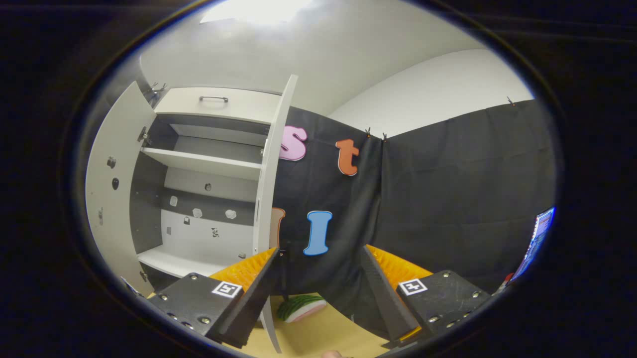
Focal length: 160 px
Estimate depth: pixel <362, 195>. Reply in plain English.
It's 97.1 cm away.
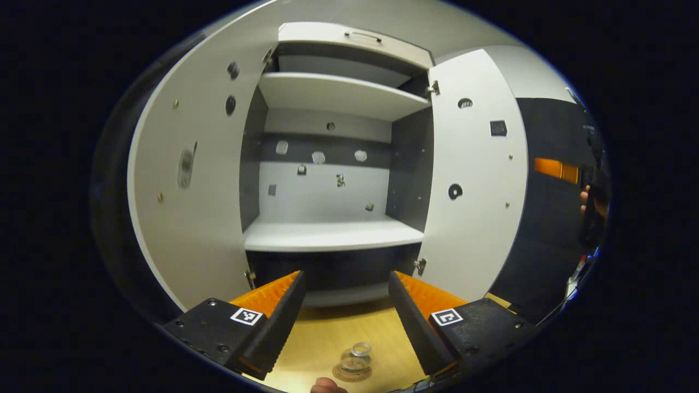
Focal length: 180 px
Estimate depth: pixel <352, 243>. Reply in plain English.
It's 35.8 cm away.
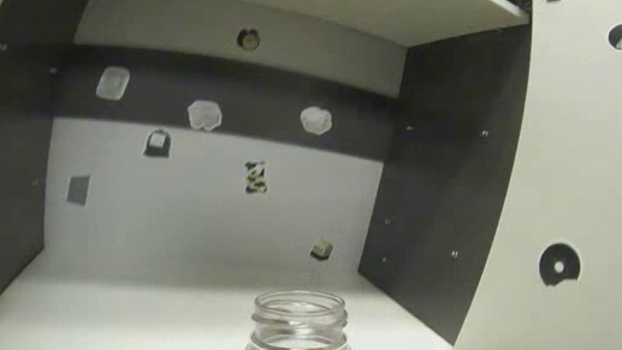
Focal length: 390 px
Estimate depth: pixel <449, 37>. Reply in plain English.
It's 48.9 cm away.
